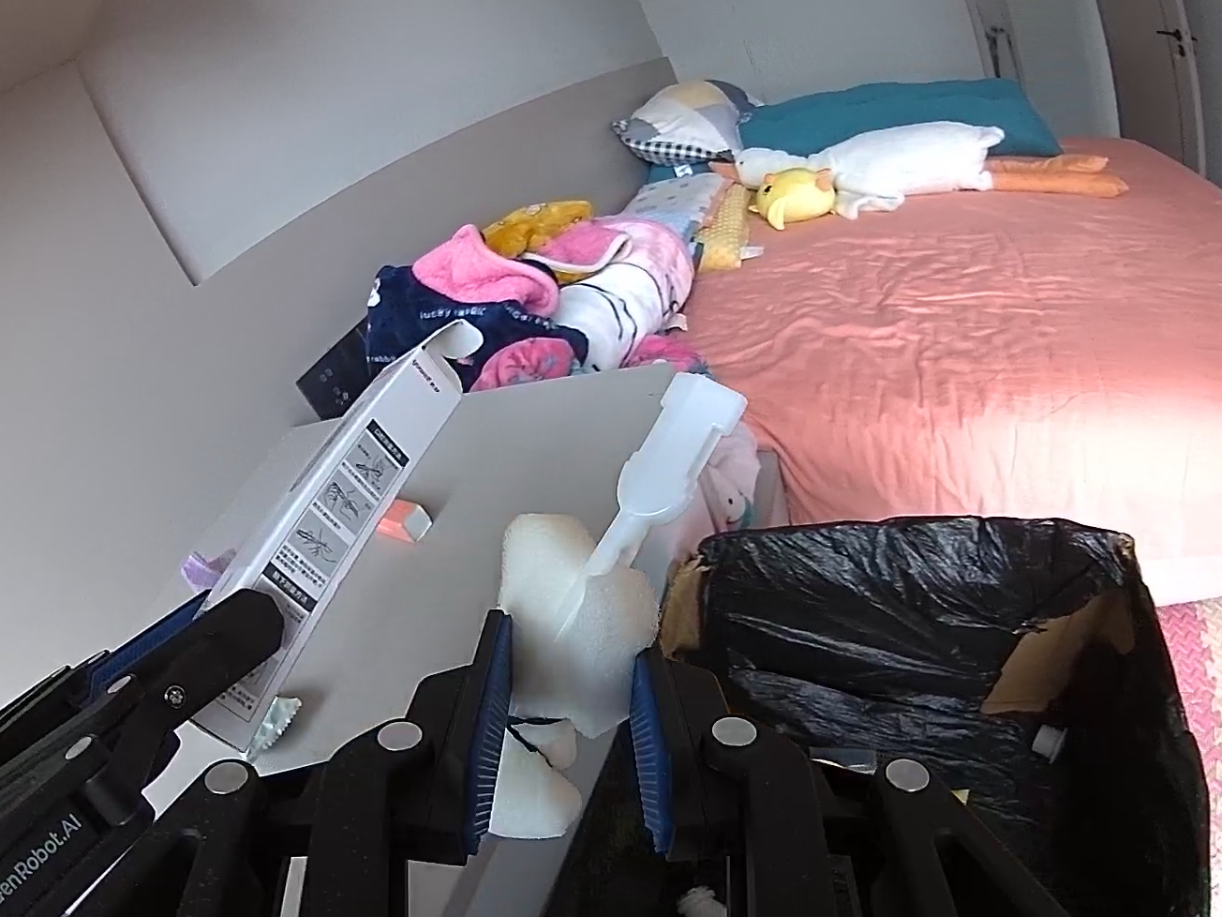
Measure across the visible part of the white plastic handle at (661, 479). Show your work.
True size ≈ 3.9 cm
Edges: (620, 554), (715, 382)
Size in the image = √((715 - 620)² + (554 - 382)²) = 196 px
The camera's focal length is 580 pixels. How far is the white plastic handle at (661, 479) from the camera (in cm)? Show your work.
Distance = focal length × true size / size in the image = 580 × 3.9 / 196 = 11.5 cm
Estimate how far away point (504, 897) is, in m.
0.206
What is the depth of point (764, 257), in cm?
112.4
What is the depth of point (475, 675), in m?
0.095
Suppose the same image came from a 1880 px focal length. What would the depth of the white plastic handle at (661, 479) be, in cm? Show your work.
Distance = focal length × true size / size in the image = 1880 × 3.9 / 196 = 37.4 cm
